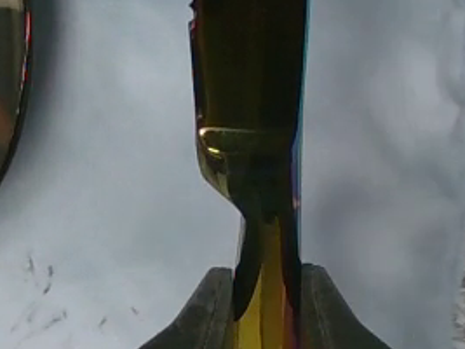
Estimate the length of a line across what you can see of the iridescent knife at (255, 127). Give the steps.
Physical size ≈ 1.8 cm
Edges: (197, 127), (298, 127)
Size in pixels = 298 - 197 = 101 px
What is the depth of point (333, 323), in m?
0.107
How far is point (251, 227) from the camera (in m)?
0.136
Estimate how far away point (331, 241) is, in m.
0.219
